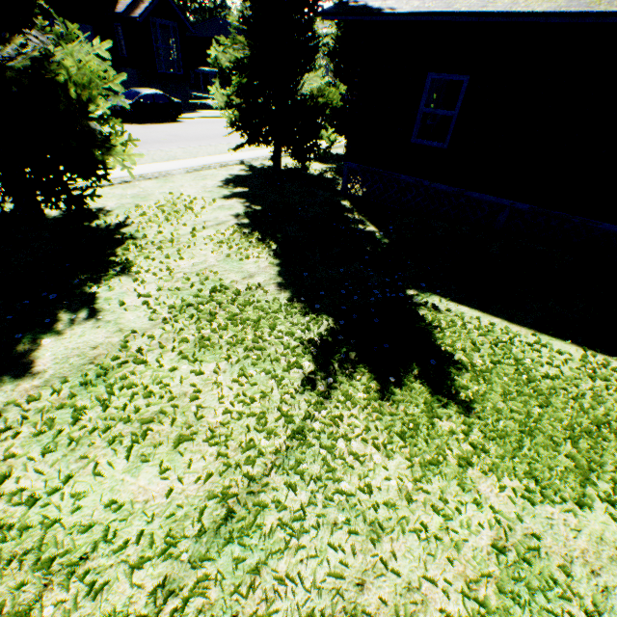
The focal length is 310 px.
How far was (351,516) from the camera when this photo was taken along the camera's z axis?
2732mm

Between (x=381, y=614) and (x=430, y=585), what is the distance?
46 cm

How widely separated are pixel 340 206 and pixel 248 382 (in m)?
7.27

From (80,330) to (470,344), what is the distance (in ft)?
19.0

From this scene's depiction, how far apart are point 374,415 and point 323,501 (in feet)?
3.80

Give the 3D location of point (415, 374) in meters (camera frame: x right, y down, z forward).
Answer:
(1.46, 0.89, 4.18)

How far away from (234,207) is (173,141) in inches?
397

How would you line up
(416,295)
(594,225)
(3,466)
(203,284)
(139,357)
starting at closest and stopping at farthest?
(3,466) → (139,357) → (203,284) → (416,295) → (594,225)

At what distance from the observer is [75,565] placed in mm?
2330

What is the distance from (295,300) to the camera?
540 centimetres

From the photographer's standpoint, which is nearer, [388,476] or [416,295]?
[388,476]

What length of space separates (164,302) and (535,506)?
532 centimetres

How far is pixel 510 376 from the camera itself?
14.3 ft

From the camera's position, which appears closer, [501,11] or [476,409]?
[476,409]

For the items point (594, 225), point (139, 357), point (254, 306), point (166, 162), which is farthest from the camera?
point (166, 162)

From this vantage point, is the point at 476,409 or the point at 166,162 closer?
the point at 476,409

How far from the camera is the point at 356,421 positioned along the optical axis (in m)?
3.51

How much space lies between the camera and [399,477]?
3.07m

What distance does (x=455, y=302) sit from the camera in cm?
582

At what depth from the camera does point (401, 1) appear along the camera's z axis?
730 cm

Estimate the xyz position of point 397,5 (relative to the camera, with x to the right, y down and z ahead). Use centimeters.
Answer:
(205, -697, 709)

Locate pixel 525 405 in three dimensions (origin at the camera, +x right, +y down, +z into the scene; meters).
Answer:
(2.76, 1.23, 3.92)

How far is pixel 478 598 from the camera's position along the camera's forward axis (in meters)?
2.35
